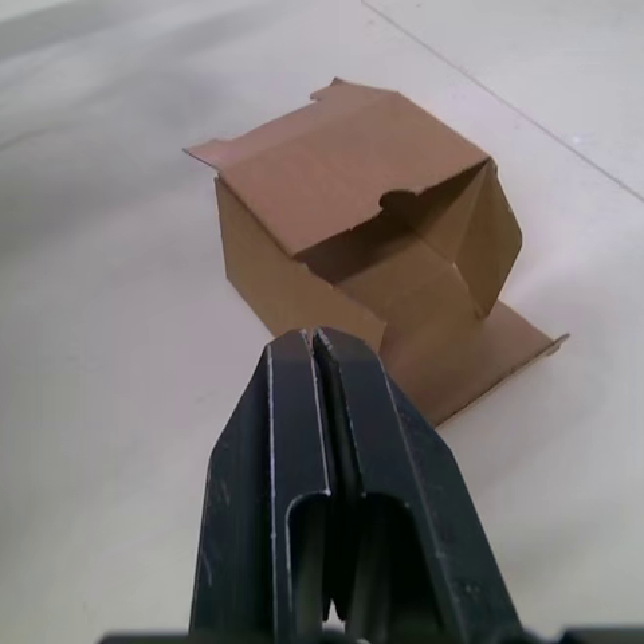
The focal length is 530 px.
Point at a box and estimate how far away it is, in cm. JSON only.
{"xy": [345, 227], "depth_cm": 20.2}
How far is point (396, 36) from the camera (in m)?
0.41
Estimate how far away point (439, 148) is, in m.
0.22
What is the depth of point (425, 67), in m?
0.39
